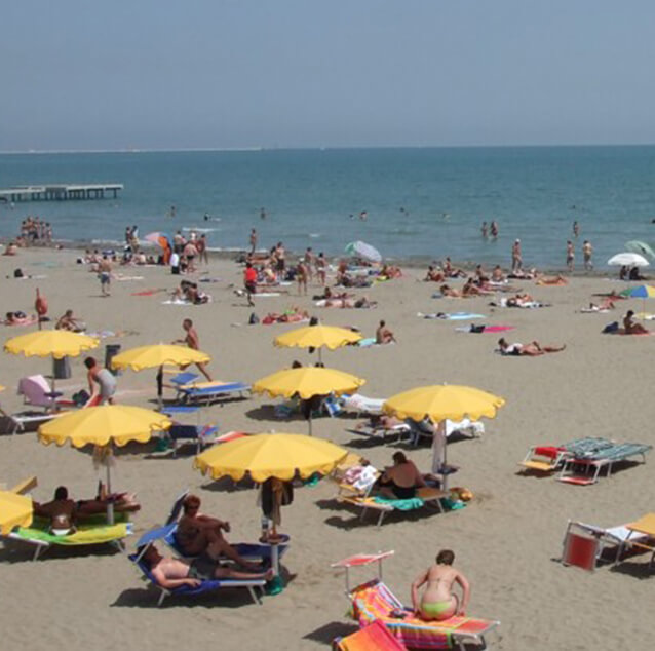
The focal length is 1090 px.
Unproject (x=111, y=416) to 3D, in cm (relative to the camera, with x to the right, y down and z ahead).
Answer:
(-223, 94, 1128)

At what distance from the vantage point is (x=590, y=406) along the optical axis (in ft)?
54.3

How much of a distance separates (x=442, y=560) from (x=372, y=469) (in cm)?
363

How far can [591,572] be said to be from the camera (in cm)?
996

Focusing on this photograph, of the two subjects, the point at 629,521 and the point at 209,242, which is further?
the point at 209,242

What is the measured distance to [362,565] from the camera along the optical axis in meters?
9.78

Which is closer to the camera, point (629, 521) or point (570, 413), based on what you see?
point (629, 521)

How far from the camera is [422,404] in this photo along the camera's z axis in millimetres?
11758

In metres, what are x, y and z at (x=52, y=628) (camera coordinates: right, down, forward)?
(-2.25, 2.48, 8.96)

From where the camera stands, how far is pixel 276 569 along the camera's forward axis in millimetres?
9680

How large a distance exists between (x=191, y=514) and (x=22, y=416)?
7.27 m

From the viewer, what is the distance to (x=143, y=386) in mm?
18828

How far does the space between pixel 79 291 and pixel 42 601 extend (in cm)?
2405

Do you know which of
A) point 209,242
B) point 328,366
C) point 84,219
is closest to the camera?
point 328,366

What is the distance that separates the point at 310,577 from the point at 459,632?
2.22 meters

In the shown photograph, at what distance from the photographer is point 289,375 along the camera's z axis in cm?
1358

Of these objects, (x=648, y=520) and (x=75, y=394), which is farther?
(x=75, y=394)

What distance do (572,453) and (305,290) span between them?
19324 mm

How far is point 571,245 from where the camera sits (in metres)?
39.7

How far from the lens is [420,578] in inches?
342

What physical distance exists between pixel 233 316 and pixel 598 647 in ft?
64.1

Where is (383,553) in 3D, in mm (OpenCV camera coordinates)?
(463, 1890, 9055)

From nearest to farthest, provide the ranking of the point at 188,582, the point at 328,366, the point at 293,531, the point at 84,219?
the point at 188,582
the point at 293,531
the point at 328,366
the point at 84,219
